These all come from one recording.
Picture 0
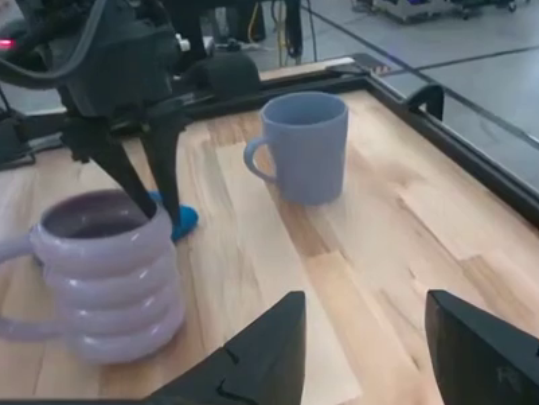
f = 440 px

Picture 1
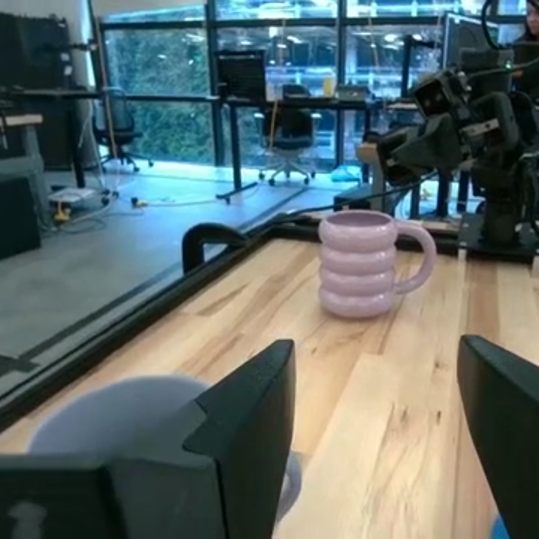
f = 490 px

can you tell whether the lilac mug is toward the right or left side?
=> Right.
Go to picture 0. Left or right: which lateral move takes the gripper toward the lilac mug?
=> Left.
